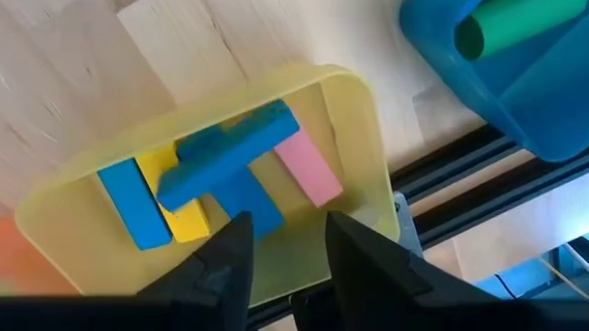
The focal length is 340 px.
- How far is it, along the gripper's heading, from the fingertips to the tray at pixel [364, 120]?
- Looking down the gripper's axis, the fingertips are behind the tray at pixel [364, 120] by 8.2 centimeters.
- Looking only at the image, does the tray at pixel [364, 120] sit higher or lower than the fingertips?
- In the image, the tray at pixel [364, 120] appears higher than the fingertips.
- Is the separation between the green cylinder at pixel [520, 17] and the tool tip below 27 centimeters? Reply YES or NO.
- YES.
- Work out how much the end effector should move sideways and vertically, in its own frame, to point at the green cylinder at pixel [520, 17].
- The in-plane displacement from the gripper axis to the green cylinder at pixel [520, 17] amounts to 13.2 centimeters to the right and 7.0 centimeters up.
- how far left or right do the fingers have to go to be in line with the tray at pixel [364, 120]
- For the fingers to line up with the tray at pixel [364, 120], the hand should shift 4.6 centimeters to the right.
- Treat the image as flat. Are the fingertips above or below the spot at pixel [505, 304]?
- The fingertips appear above the spot at pixel [505, 304] in the image.
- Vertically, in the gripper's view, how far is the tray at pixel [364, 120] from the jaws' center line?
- The up/down offset of the tray at pixel [364, 120] from the tool axis, in the tool frame, is 1.7 centimeters up.
